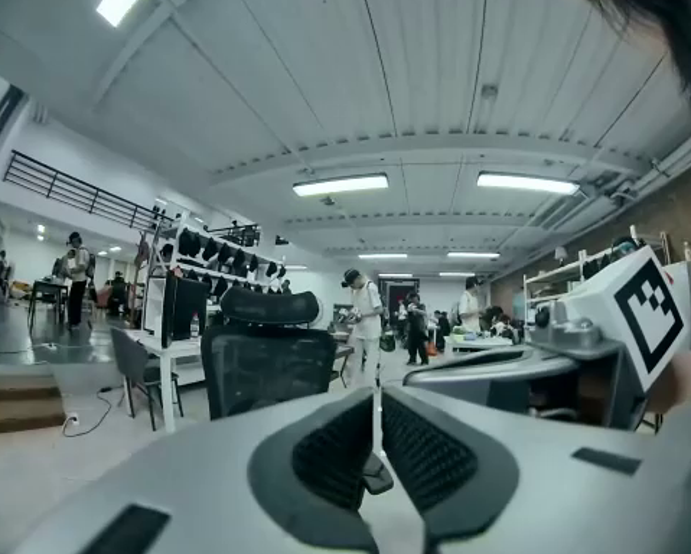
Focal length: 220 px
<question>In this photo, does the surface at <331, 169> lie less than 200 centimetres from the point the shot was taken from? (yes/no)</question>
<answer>No</answer>
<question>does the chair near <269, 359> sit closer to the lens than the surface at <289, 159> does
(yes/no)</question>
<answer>Yes</answer>
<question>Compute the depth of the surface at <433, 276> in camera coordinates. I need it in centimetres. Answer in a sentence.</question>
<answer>The surface at <433, 276> lies at roughly 508.8 centimetres from the camera.</answer>
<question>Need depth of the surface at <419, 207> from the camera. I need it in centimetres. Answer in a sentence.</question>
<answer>The distance from the camera to the surface at <419, 207> is 342.5 centimetres.</answer>
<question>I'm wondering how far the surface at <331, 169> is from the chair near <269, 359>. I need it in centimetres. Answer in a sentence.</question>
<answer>The distance separating the chair near <269, 359> and the surface at <331, 169> is roughly 252.6 centimetres.</answer>
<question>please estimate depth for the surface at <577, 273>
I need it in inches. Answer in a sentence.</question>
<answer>In this image, the depth of the surface at <577, 273> is roughly 86.9 inches.</answer>
